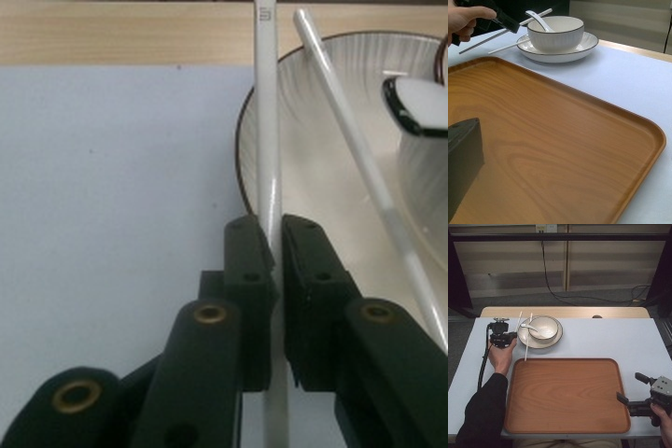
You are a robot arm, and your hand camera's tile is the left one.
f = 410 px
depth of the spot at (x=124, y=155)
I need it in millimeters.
Roughly 183 mm.
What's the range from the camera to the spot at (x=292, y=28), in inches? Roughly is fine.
Roughly 11 in.
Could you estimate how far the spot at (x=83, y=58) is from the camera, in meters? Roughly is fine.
Roughly 0.25 m.
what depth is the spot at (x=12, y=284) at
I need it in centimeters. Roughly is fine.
Roughly 15 cm.
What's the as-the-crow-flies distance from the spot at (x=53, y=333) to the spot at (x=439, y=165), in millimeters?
Roughly 132 mm.
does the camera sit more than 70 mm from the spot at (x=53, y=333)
Yes.
